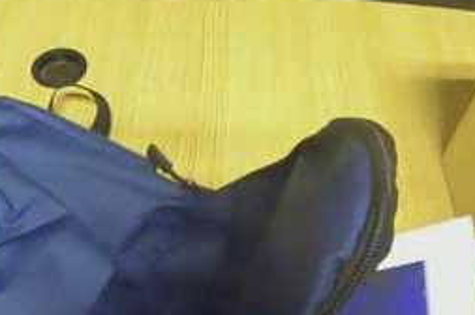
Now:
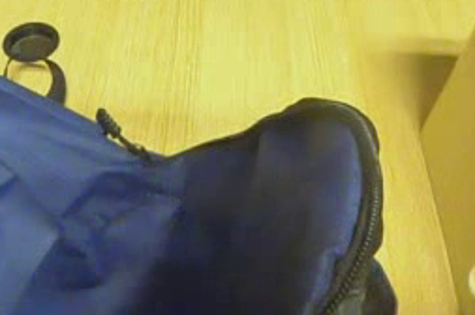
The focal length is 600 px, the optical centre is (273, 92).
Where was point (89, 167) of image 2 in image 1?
[141, 202]
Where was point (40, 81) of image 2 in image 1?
[84, 114]
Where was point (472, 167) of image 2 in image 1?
out of view
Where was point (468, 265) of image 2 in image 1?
out of view
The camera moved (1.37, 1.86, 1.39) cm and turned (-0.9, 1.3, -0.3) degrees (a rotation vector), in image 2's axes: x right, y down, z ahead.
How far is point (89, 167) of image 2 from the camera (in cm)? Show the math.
In image 1: (141, 202)
Lens distortion: too large to triangulate
Depth ~ 36.6 cm
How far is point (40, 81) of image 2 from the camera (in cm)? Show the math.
In image 1: (84, 114)
Lens distortion: too large to triangulate
Depth ~ 54.0 cm
